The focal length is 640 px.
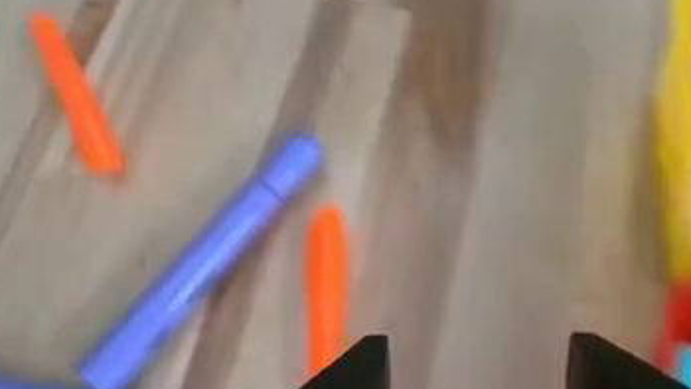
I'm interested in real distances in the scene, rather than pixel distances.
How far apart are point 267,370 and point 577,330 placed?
0.117m

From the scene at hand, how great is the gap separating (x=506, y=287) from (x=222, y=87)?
149mm

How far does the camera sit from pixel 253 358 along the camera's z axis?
0.238 m

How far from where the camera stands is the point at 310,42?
296mm

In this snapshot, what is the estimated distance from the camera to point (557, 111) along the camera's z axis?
27.1 centimetres

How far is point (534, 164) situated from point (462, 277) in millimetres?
58

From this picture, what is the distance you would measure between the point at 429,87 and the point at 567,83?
6.1cm

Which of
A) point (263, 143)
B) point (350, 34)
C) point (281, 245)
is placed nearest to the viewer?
point (281, 245)

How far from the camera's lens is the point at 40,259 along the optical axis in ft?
0.860

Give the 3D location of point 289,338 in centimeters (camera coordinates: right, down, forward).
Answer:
(-2.1, 5.4, 24.0)

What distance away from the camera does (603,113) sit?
0.269 m

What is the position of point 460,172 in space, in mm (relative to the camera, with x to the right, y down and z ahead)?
(48, -9, 263)

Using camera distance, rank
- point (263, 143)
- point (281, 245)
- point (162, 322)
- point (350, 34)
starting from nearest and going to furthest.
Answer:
1. point (162, 322)
2. point (281, 245)
3. point (263, 143)
4. point (350, 34)

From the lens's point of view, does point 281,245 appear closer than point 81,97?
Yes

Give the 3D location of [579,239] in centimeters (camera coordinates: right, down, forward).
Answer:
(9.4, 1.8, 24.6)

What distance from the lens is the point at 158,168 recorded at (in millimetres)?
275

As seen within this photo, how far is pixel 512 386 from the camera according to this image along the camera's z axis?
0.225 meters

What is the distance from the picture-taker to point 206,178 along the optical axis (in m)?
0.271

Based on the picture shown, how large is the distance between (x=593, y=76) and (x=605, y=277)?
94mm

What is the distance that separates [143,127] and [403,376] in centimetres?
15.1

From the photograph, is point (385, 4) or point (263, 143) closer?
point (263, 143)

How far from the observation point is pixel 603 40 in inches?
11.22
